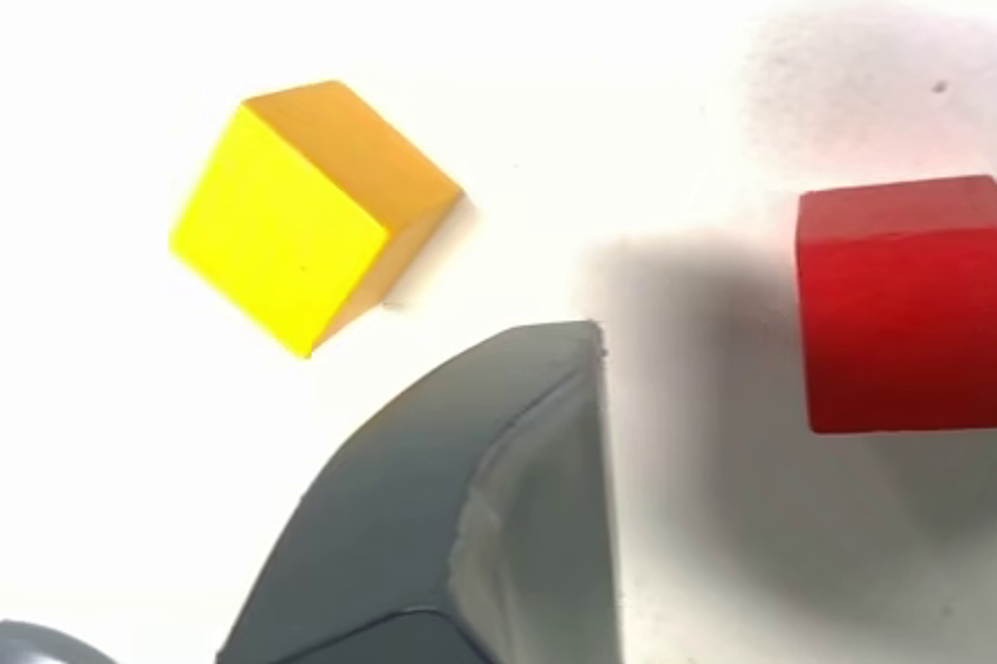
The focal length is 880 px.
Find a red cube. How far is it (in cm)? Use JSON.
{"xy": [908, 265], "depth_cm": 15.6}
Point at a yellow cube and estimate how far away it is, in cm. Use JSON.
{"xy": [312, 209], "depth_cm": 17.9}
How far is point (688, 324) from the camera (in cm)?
21.4
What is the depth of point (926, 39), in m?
0.17
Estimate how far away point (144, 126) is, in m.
0.22
